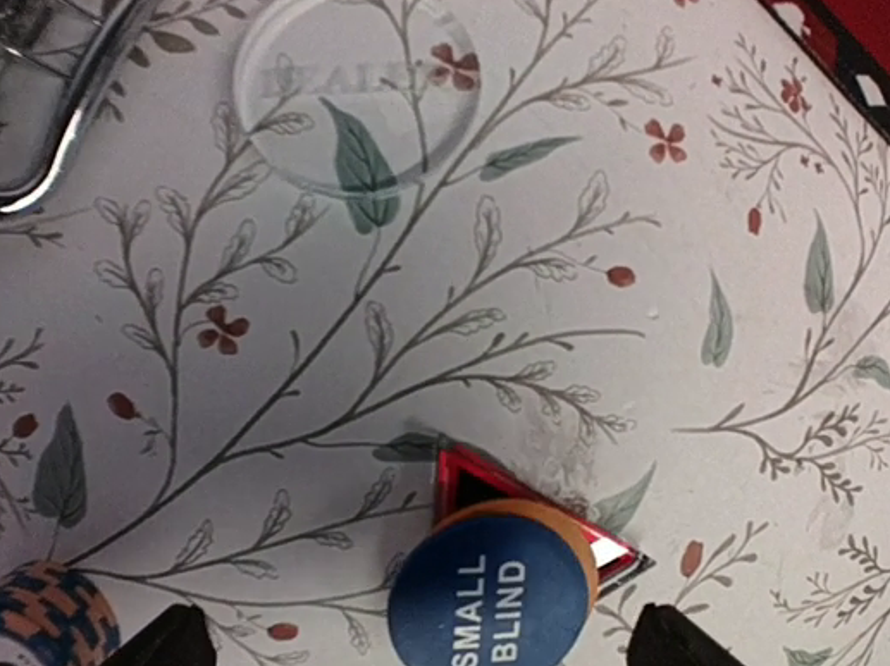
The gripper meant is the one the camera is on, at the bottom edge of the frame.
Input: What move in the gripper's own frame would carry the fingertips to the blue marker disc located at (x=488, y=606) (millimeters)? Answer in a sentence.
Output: Move 15 mm to the right, 22 mm down and 25 mm forward.
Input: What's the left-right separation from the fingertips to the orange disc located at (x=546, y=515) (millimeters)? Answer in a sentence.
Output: Compared with the fingertips, the orange disc located at (x=546, y=515) sits off to the side by 29 mm to the right.
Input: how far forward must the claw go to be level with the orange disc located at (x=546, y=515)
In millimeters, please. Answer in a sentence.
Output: The along-axis distance from the fingertips to the orange disc located at (x=546, y=515) works out to 40 mm.
